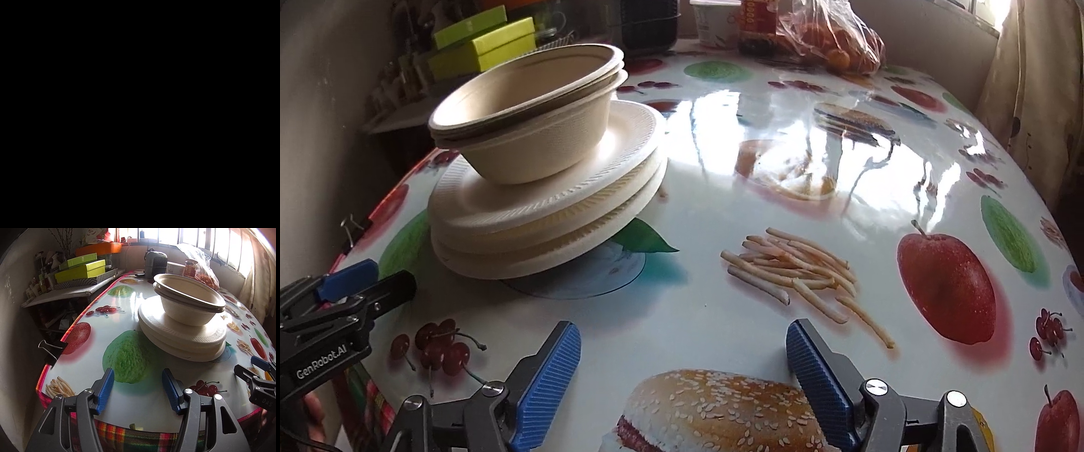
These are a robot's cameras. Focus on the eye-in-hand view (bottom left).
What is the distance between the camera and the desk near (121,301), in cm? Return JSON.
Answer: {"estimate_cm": 24.7}
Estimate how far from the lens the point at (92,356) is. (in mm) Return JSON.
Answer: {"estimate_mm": 144}
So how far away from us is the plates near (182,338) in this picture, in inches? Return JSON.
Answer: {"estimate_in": 5.0}
